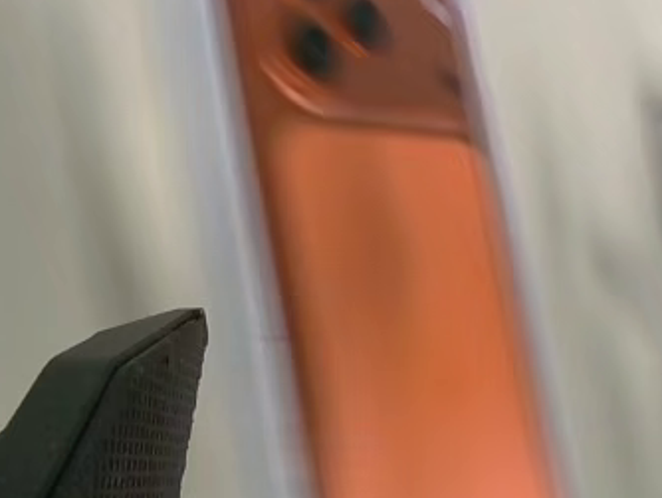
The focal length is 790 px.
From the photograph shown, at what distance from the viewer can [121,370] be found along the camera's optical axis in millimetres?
77

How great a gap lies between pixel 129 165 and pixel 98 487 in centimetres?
10.5

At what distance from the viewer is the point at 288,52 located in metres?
0.188

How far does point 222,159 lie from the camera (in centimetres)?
17.7

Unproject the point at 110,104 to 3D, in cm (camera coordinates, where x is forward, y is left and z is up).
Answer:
(16.6, 4.5, 3.0)

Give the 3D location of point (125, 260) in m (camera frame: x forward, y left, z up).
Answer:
(0.160, 0.041, -0.002)

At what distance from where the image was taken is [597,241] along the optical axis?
1.002ft

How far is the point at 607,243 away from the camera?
31.0 centimetres

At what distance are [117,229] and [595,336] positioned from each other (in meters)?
0.194

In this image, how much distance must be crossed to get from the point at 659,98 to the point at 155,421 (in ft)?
1.190

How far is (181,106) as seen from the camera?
0.175 metres

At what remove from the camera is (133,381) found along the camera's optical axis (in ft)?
0.258

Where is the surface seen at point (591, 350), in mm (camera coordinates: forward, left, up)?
(283, -97, -38)

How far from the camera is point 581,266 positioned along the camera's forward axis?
0.291m

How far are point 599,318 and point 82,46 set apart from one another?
21.2 cm

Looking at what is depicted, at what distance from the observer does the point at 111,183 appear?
0.531 feet

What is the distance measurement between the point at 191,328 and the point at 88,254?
0.065 m
